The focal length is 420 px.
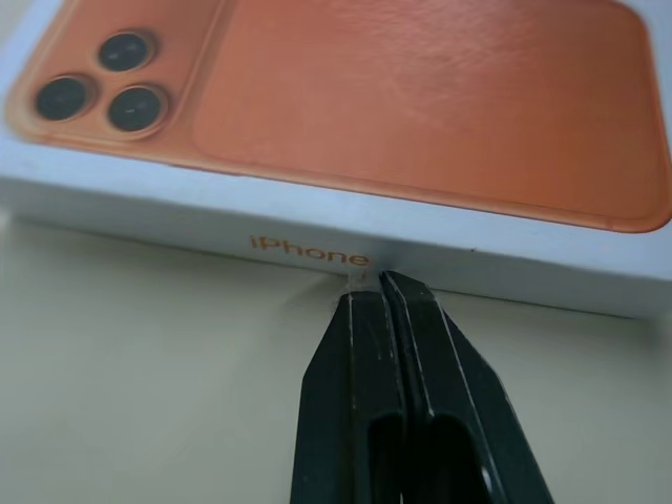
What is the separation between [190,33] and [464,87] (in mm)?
68

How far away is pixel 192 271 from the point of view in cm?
10.0

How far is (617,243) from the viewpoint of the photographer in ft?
0.274

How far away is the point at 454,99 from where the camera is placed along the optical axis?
9.6 cm

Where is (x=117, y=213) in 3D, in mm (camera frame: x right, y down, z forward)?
(-49, -9, 92)

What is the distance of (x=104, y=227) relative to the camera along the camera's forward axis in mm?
99

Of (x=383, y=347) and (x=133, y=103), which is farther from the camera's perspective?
(x=133, y=103)

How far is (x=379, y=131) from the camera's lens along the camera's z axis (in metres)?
0.092

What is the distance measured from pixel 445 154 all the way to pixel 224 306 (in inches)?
2.40

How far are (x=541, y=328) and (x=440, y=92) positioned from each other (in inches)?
2.36

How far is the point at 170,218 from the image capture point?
0.090m

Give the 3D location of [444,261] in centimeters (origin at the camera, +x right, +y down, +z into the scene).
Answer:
(2.3, 0.2, 8.7)

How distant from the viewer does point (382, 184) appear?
8.7 centimetres

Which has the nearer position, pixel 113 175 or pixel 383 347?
pixel 383 347

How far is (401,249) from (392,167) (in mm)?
18

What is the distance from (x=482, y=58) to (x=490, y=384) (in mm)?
79

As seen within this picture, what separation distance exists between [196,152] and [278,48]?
0.034m

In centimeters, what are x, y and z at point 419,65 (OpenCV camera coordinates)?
(2.0, -4.5, 9.9)

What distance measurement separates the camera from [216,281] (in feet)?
0.327

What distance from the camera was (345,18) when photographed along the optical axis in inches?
4.07

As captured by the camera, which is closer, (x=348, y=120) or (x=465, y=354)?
(x=465, y=354)
